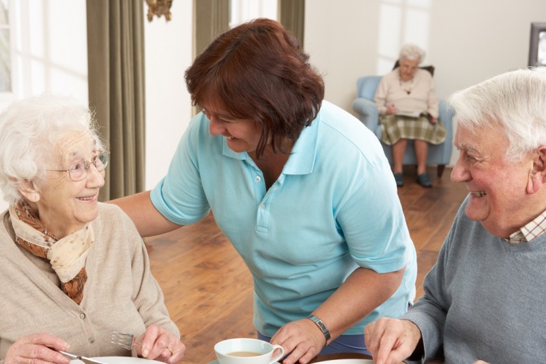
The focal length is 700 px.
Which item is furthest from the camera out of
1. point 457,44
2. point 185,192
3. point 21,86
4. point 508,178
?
point 457,44

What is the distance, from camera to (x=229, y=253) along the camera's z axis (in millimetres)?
4652

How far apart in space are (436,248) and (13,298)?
3823 mm

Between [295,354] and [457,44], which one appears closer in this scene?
[295,354]

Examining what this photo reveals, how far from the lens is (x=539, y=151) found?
1301 millimetres

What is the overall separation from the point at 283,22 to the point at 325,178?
21.8ft

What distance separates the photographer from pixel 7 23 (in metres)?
3.92

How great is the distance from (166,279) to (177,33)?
2185 mm

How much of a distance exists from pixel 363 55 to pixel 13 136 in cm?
726

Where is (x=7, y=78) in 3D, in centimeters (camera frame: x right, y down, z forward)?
(-151, -59, 395)

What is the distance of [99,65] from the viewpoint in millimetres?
4230

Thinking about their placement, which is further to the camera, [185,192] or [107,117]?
[107,117]

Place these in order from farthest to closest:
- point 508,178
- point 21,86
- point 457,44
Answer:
point 457,44
point 21,86
point 508,178

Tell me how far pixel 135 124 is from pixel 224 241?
1030mm

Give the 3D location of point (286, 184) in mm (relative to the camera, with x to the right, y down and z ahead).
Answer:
(33, 7, 1663)

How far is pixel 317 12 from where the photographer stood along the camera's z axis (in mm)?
8508

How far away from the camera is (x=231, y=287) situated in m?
4.02

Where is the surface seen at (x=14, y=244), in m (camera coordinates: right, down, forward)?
(-0.56, 0.14, 1.52)

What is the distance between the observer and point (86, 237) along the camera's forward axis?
1.60 m

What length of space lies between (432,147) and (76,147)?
625 centimetres

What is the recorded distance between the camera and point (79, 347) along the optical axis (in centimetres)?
154

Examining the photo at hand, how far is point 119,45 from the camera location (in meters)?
4.30

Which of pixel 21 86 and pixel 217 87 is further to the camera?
pixel 21 86
